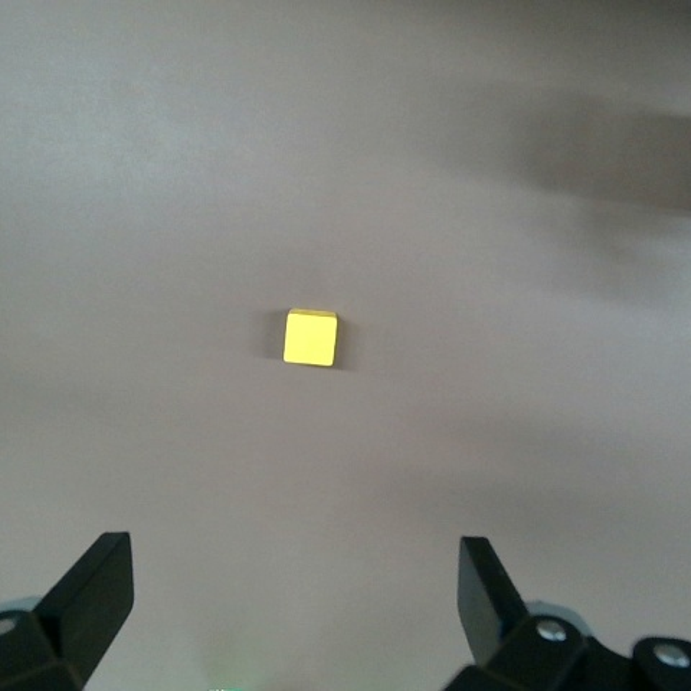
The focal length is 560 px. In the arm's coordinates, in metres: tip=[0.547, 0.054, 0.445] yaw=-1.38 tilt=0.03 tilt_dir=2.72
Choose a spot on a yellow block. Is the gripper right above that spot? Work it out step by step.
Yellow block: at (310, 327)
Where the gripper would land: (330, 351)
Error right in the image ≈ -0.019 m
Error up in the image ≈ 0.024 m
Image right, in the arm's axes = (cos(yaw), sin(yaw)) = (cos(-1.38), sin(-1.38)) = (0.190, -0.982)
Image up, in the arm's axes = (-sin(yaw), cos(yaw)) = (0.982, 0.190)
Move = error right × image right + error up × image up = -0.019 × (0.190, -0.982) + 0.024 × (0.982, 0.190) = (0.020, 0.023) m
Goal = tip + move = (0.547, 0.054) + (0.020, 0.023) = (0.567, 0.077) m
Distance to move = √(0.020² + 0.023²) = 0.030 m
Lined up (within 0.02 m)? 0.030 ≥ 0.02, so no
